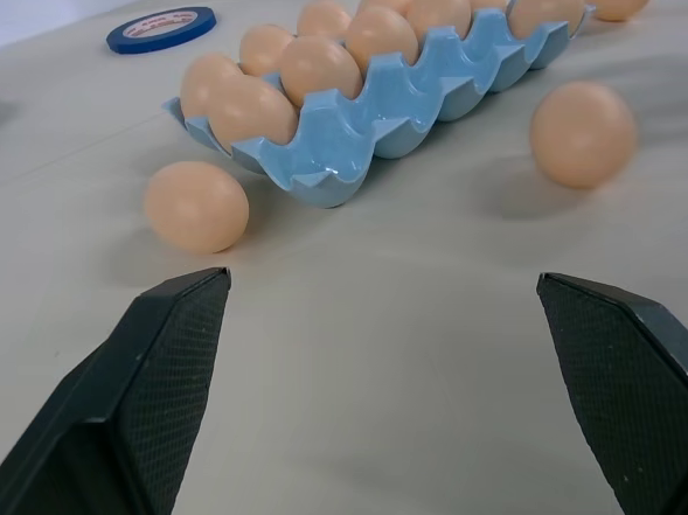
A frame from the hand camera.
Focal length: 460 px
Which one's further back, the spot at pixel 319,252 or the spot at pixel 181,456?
The spot at pixel 319,252
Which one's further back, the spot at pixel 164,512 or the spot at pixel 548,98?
The spot at pixel 548,98
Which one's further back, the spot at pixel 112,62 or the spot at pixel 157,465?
The spot at pixel 112,62
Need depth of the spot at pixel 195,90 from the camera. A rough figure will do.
10 inches
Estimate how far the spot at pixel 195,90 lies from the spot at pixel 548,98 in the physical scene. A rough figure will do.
7 inches
